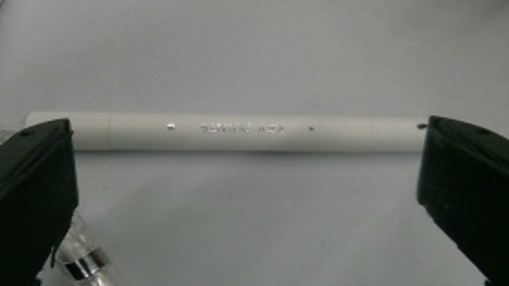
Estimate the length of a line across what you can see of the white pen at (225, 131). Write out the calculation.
True size ~ 1.2 cm
Edge pixels: (225, 150), (226, 115)
Apparent size = sqrt((226 - 225)**2 + (150 - 115)**2) = 35 px
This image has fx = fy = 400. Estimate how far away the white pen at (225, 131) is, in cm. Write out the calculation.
Depth = focal length * true size / apparent size = 400 * 1.2 / 35 = 13.7 cm
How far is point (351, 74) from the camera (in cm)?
16.6
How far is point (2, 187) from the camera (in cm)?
6.3
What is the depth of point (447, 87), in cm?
16.7
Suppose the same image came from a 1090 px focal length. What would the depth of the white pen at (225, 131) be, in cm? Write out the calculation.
Depth = focal length * true size / apparent size = 1090 * 1.2 / 35 = 37.4 cm
